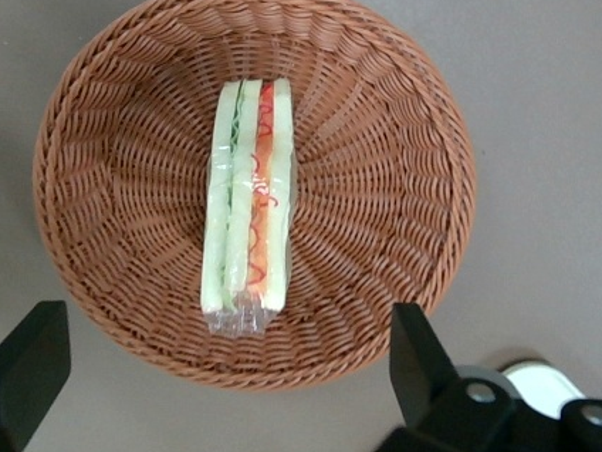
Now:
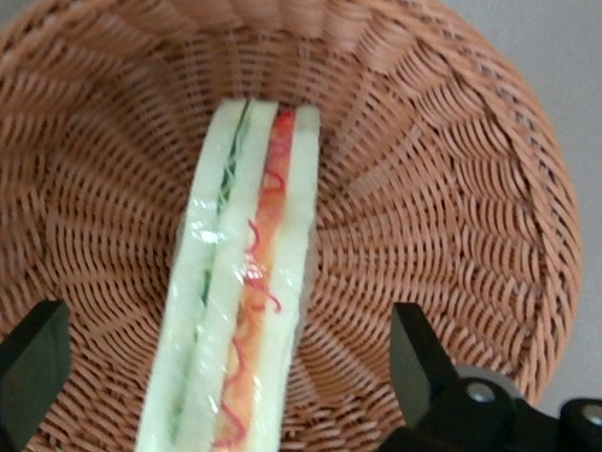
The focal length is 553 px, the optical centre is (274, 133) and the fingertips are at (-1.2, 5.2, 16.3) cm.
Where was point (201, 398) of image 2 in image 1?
[235, 258]
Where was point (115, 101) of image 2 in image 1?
[152, 95]
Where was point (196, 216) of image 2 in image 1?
[217, 156]
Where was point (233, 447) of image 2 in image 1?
[259, 283]
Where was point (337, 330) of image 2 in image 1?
[325, 235]
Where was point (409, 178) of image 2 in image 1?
[358, 120]
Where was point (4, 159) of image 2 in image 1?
[84, 143]
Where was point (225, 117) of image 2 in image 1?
[227, 93]
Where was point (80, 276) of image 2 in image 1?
[141, 222]
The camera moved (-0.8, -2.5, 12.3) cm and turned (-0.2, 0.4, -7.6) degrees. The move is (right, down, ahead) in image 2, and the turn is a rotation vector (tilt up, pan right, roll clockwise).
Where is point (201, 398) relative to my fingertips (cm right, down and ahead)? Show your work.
Match in image 1: (235, 258)
Lens distortion: small
Corrected for the turn = (235, 258) rotated by (0.2, -0.4, 7.6) degrees = (215, 250)
Parallax in y = 250 − 398 = -148 px
Pixels from centre = 250 − 133 = 117 px
Depth = (focal length × move down − pixels from centre × move ahead) ÷ parallax = (553 × (-2.5) − 117 × 12.3) ÷ (-148) = (-1382.5 − 1439.1) ÷ (-148) = -2821.6 ÷ (-148) = 19.1 cm
Right of the camera = (x − centre x) × depth ÷ focal length = (201 − 274) × 19.1 ÷ 553 = -2.5 cm
Down from the camera = (y − centre y) × depth ÷ focal length = (398 − 133) × 19.1 ÷ 553 = 9.2 cm
Offset = (right, down, depth) − fingertips = (-2.5, 9.2, 19.1) − (-1.2, 5.2, 16.3) = (-1.3, 4.0, 2.8) cm
Between the fingers? no
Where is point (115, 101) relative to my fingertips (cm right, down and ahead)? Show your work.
Match in image 1: (152, 95)
Lens distortion: small
Corrected for the turn = (152, 95) rotated by (0.2, -0.4, 7.6) degrees = (154, 77)
Parallax in x = 154 − 115 = 39 px
Pixels from centre = 154 − 274 = -120 px
Depth = (focal length × move right − pixels from centre × move ahead) ÷ parallax = (553 × (-0.8) − (-120) × 12.3) ÷ 39 = (-442.4 − (-1476)) ÷ 39 = 1033.6 ÷ 39 = 26.5 cm
Right of the camera = (x − centre x) × depth ÷ focal length = (115 − 274) × 26.5 ÷ 553 = -7.6 cm
Down from the camera = (y − centre y) × depth ÷ focal length = (101 − 133) × 26.5 ÷ 553 = -1.5 cm
Offset = (right, down, depth) − fingertips = (-7.6, -1.5, 26.5) − (-1.2, 5.2, 16.3) = (-6.4, -6.7, 10.2) cm
Between the fingers? no
